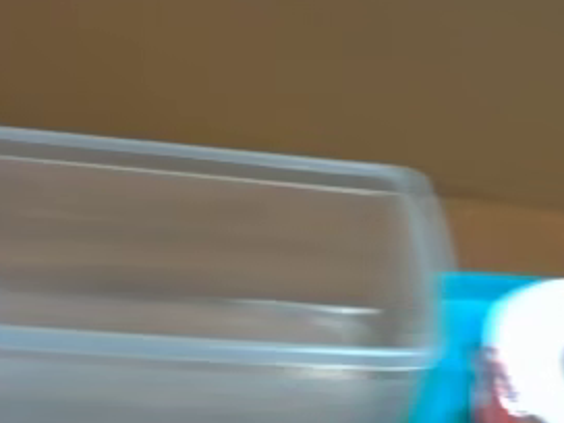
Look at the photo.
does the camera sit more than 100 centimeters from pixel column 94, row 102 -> no
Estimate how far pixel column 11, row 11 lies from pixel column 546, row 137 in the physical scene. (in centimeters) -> 45.8
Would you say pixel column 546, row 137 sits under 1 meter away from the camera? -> yes
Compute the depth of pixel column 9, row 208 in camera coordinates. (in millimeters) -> 428
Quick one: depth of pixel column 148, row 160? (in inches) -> 16.1
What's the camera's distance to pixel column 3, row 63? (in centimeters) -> 61.8
